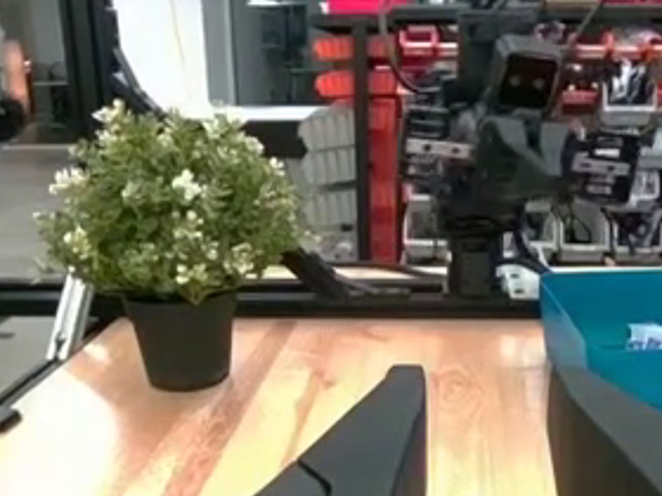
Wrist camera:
estimated depth of the point at (492,369): 64 cm
Euclidean distance the point at (492,369) to the point at (660,431): 58 cm
larger camera distance the point at (254,192) or the point at (660,431): the point at (254,192)
farther object (the point at (296,50) | the point at (213,461)): the point at (296,50)
the point at (511,38) distance from viewpoint: 58 cm
distance from camera to the point at (400,440): 8 cm
